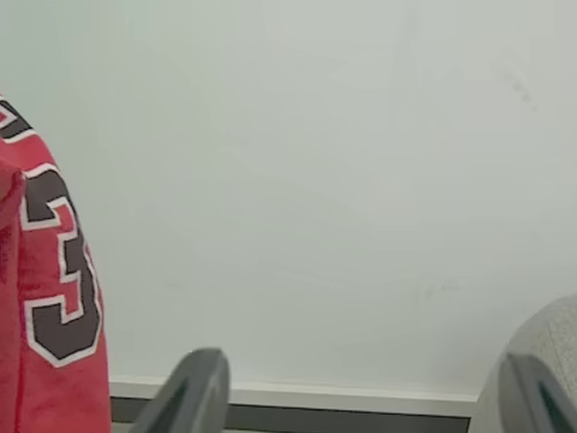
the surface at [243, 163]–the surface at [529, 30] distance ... 297 mm
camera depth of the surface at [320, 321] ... 765 mm
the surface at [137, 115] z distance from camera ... 721 mm
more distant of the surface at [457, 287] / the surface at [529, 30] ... The surface at [457, 287]
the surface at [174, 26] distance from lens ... 685 mm
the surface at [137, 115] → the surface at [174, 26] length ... 94 mm
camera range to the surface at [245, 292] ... 768 mm
